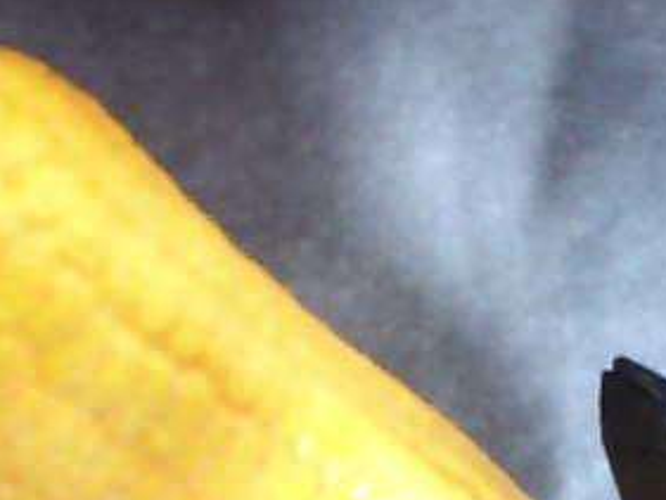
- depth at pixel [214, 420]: 0.115 m
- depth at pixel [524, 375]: 0.176 m
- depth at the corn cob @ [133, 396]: 0.111 m
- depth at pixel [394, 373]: 0.167 m
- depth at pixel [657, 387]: 0.126 m
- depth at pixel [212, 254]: 0.119 m
